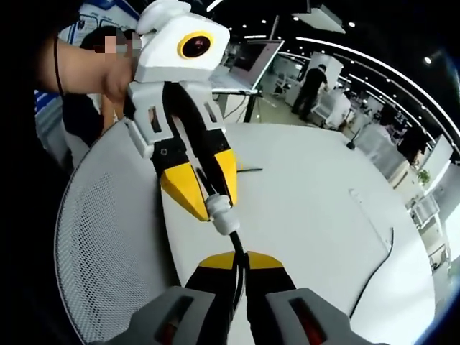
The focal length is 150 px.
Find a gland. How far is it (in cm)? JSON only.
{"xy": [223, 214], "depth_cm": 11.3}
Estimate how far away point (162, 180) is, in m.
0.101
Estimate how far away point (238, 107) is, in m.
1.839
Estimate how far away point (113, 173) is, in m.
0.202
